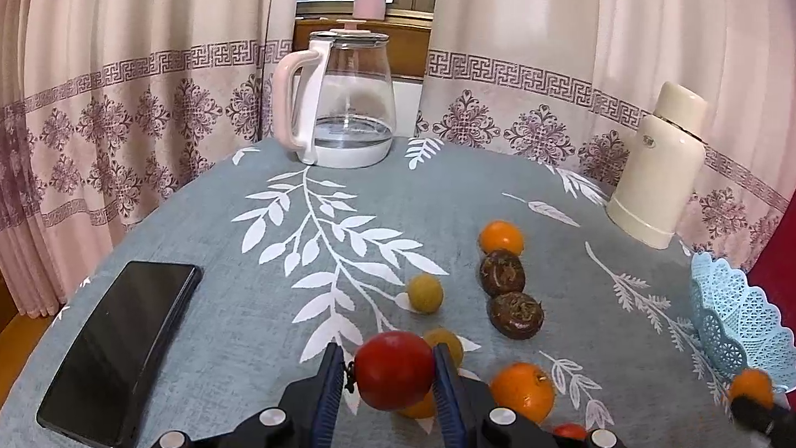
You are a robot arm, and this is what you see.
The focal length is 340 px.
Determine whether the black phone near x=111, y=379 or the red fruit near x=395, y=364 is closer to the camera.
red fruit
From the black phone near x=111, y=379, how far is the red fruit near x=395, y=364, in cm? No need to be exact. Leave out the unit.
18
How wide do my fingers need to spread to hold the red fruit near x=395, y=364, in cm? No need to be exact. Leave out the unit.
3
